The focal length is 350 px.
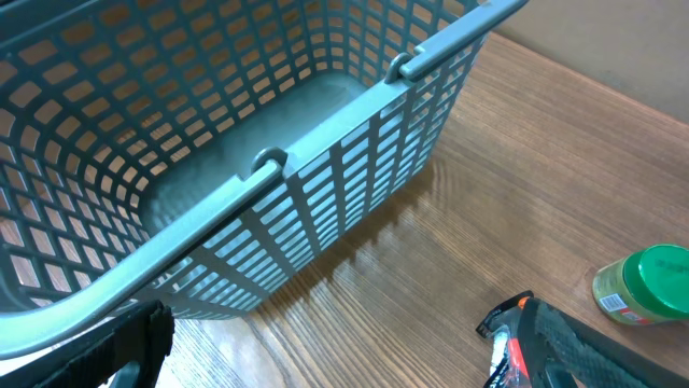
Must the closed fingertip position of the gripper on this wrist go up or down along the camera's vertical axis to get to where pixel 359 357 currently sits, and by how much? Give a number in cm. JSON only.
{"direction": "down", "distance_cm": 14.6}

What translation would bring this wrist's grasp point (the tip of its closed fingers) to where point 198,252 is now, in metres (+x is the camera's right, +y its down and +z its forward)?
(-0.086, 0.001, 0.111)

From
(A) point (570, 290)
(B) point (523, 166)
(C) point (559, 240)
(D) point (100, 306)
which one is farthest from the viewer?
(B) point (523, 166)

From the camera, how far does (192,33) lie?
383 mm

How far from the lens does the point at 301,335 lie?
40.1 centimetres

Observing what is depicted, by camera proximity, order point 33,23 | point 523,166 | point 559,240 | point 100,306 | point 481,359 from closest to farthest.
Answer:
point 100,306, point 33,23, point 481,359, point 559,240, point 523,166

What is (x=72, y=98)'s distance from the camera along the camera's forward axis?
0.34m

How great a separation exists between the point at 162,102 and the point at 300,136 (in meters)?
0.18

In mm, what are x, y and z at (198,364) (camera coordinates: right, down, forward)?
(-167, 193, 394)

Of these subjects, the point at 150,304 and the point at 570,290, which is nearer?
the point at 150,304

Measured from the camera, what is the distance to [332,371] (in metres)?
0.38

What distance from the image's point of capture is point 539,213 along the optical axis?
0.45 meters

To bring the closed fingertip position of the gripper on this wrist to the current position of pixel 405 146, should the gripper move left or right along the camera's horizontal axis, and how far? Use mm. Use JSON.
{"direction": "right", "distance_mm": 57}

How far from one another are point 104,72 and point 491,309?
48.8 centimetres

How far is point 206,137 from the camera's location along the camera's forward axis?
0.48 m

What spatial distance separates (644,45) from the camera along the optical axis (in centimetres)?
48.5

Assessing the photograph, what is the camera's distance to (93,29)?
1.059 feet

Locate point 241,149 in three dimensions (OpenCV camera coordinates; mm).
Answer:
(-146, -65, 494)

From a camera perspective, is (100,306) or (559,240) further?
(559,240)

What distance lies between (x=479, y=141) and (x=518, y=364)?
0.30 metres

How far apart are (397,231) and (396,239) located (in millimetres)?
12

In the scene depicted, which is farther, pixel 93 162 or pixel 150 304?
pixel 93 162

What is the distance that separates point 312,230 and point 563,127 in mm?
422

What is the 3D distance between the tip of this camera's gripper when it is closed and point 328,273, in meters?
0.34

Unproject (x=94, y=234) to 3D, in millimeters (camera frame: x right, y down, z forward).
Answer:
(-229, 36, 316)

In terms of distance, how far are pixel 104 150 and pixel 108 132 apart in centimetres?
2.4

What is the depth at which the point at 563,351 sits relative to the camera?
75 millimetres
